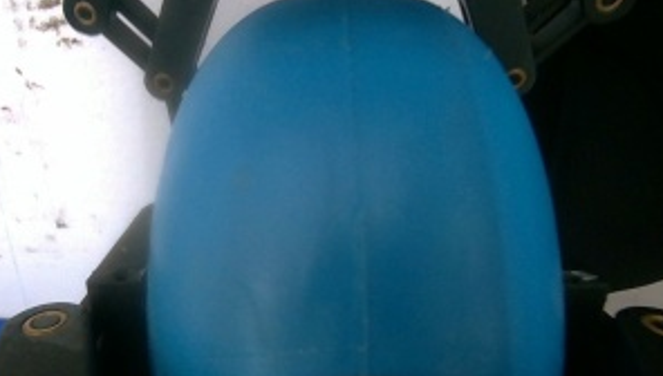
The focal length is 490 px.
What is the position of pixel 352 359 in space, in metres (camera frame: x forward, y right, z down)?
(0.062, 0.003, 0.022)

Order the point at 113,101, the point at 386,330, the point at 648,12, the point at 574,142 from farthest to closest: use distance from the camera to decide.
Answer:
the point at 574,142 > the point at 648,12 > the point at 113,101 > the point at 386,330

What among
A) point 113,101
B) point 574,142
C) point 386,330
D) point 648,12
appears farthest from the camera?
point 574,142

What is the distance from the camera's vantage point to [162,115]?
0.281 m

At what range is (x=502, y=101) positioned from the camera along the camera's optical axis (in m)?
0.078

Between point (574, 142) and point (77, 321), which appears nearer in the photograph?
point (77, 321)

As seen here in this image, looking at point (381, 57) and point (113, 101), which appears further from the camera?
point (113, 101)

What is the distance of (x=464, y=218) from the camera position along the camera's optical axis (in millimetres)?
68

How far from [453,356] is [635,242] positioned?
1.323 ft

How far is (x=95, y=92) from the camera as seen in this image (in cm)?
27.6

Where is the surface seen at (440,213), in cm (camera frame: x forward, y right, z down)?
(6.8, 1.4, 0.4)

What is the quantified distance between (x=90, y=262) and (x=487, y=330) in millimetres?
308

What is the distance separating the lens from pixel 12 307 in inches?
12.72

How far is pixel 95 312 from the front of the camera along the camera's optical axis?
0.075 m

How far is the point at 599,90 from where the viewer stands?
389mm

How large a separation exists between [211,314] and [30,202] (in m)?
0.295

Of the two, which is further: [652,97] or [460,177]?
[652,97]

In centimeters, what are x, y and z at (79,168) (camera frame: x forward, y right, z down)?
(29.0, -15.8, -1.2)

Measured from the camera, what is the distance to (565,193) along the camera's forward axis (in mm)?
395

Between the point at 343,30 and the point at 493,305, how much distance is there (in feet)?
0.152

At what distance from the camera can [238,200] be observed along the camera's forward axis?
0.220 feet

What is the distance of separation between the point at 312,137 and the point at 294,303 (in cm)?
2.3

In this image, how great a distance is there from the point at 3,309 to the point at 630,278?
488 millimetres
